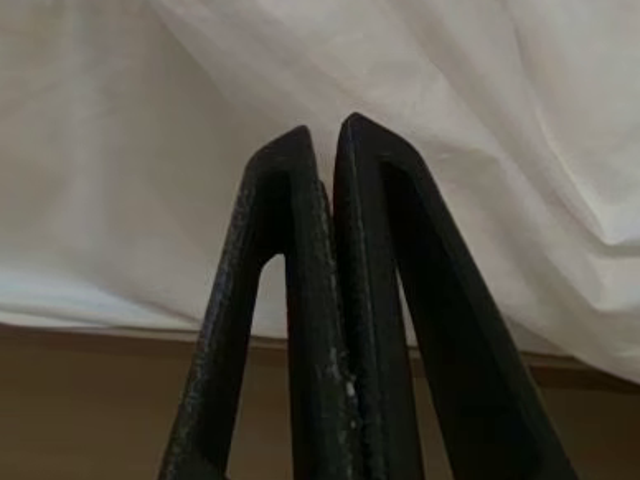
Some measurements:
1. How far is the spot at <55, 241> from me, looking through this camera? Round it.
about 0.63 m
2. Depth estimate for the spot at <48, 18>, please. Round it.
about 0.55 m
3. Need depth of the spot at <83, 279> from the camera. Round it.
about 0.64 m
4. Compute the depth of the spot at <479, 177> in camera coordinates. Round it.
about 0.43 m
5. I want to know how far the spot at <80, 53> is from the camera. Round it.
about 0.56 m
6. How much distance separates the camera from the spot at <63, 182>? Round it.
about 0.61 m
